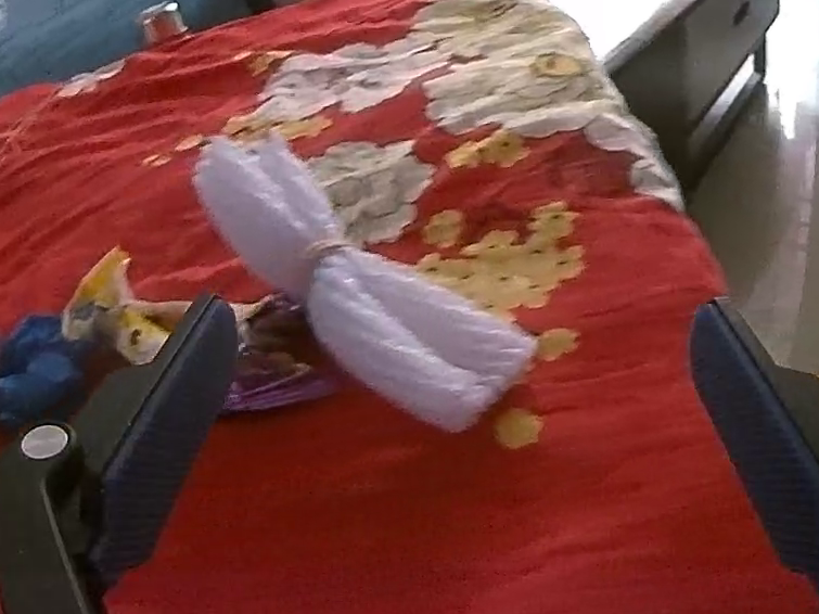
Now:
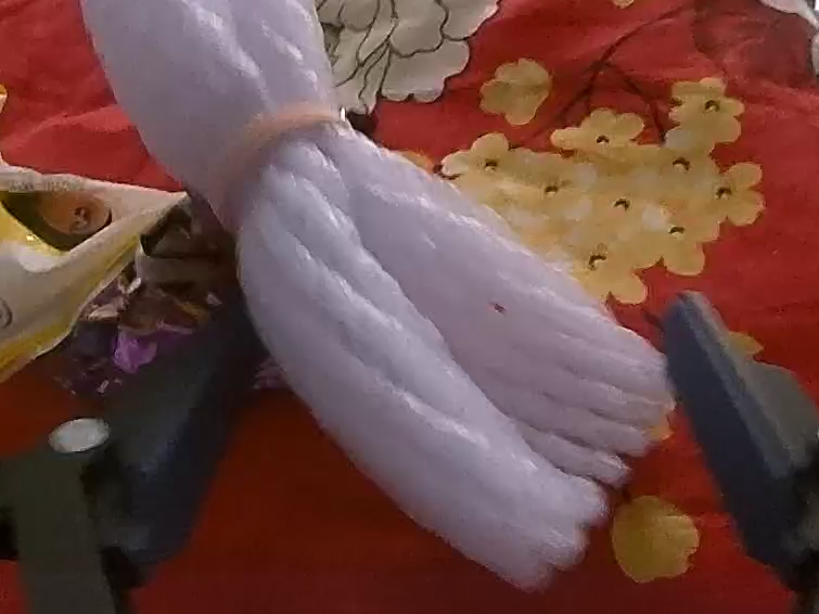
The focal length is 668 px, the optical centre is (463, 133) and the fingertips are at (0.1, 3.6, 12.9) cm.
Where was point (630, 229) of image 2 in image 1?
[507, 290]
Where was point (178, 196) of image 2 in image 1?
[256, 303]
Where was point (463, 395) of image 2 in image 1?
[422, 345]
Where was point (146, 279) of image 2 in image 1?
[248, 343]
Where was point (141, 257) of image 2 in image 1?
[246, 331]
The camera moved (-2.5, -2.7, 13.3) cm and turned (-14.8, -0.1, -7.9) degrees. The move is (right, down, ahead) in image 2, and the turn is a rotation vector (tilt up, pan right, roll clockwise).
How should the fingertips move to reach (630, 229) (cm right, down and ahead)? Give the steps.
Match in image 1: (507, 290)
Lens distortion: small
Without the rotation = (507, 290) rotated by (14.8, 0.1, 7.9) degrees = (497, 120)
Shift in x = 497 - 630 = -133 px
Pixels from centre = 497 - 463 = 34 px
Depth = (focal length * move right - pixels from centre * move ahead) / shift = (668 * (-2.5) - 34 * 13.3) / (-133) = (-1670 - 452.2) / (-133) = -2122.2 / (-133) = 16.0 cm
Right of the camera: about 4.1 cm
Down from the camera: about 2.4 cm
Offset = (right, down, depth) - fingertips = (4.1, 2.4, 16.0) - (0.1, 3.6, 12.9) = (4.0, -1.2, 3.1) cm
If I closed now, would that point be between the fingertips? no
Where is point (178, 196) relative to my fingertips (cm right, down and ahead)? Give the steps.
Match in image 1: (256, 303)
Lens distortion: too large to triangulate
Depth by eye: about 16.1 cm
Right of the camera: about -7.4 cm
Down from the camera: about 1.6 cm
Offset = (right, down, depth) - fingertips = (-7.4, 1.6, 16.1) - (0.1, 3.6, 12.9) = (-7.5, -2.0, 3.2) cm
If I closed now, would that point be between the fingertips? no
